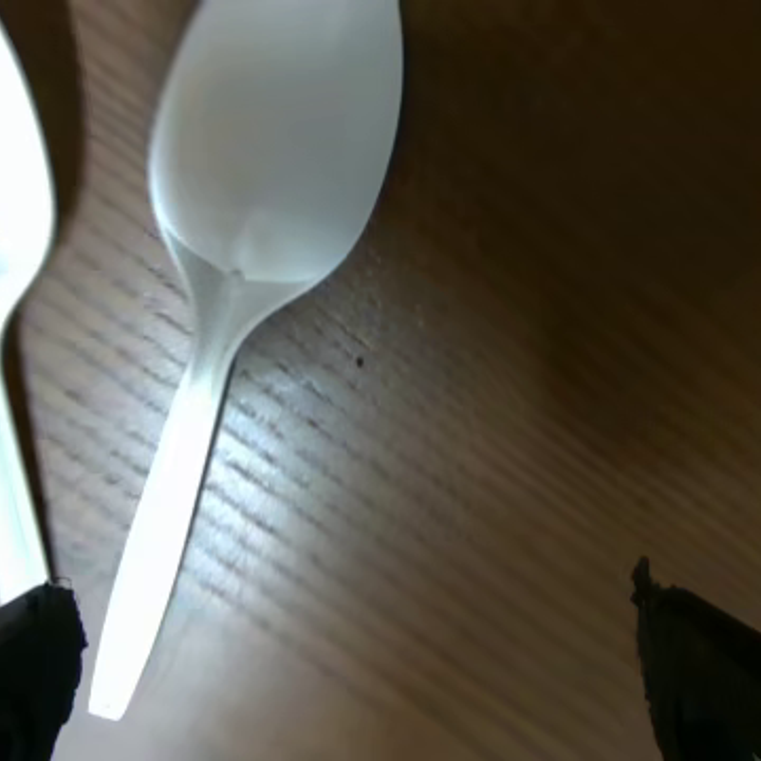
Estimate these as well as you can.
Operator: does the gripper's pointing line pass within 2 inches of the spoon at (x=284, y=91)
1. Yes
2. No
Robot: 2
